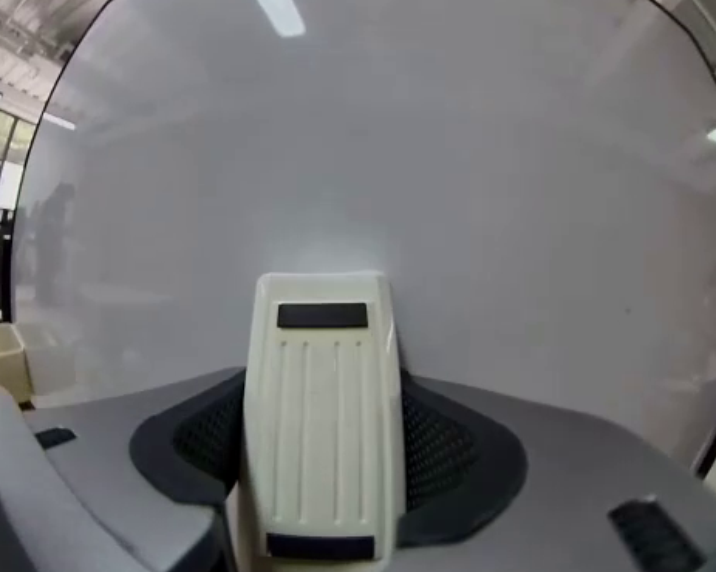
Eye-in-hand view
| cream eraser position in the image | (323, 424) |
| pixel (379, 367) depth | 9 cm |
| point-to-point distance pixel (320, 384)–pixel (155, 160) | 19 cm |
